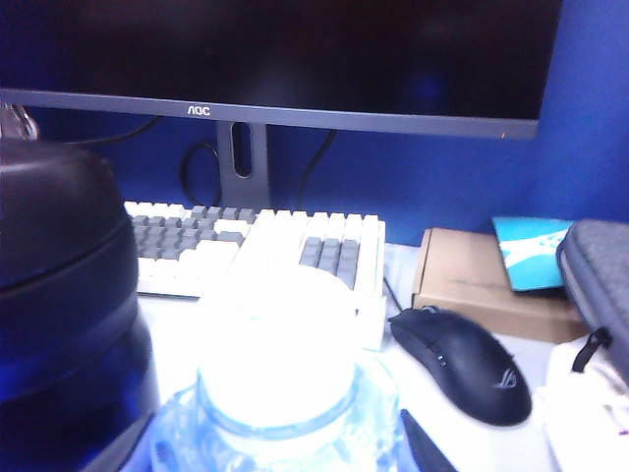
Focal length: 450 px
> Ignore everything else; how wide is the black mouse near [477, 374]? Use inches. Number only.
2.1
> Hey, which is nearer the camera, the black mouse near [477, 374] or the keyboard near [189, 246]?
black mouse
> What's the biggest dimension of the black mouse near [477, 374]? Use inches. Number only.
4.3
